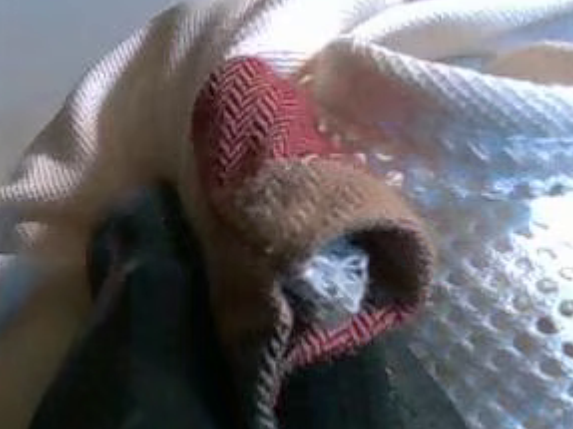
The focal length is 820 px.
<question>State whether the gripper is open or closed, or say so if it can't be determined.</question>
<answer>Can't be determined clearly.</answer>
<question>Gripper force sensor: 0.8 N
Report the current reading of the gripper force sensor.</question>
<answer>The gripper force sensor reads 0.8 N.</answer>
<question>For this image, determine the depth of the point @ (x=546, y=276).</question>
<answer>8.3 centimeters</answer>
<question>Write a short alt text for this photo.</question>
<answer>A close-up of a curled piece of red and brown fabric beside pale, textured material and dark shapes.</answer>
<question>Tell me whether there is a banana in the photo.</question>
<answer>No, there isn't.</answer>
